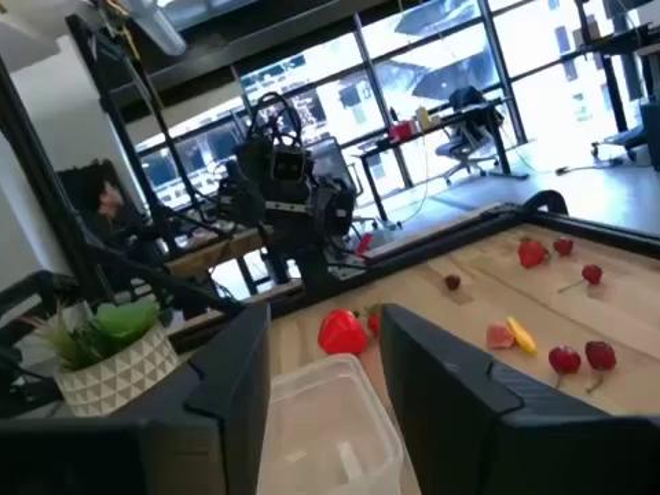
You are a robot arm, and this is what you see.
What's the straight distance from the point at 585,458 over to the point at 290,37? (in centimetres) about 457.5 centimetres
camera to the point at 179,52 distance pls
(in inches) about 154.4 inches
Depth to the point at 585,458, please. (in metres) about 0.047 metres
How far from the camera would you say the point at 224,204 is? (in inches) about 22.5 inches
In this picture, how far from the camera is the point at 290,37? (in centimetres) about 415.0 centimetres
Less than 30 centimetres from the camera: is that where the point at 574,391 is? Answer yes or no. no
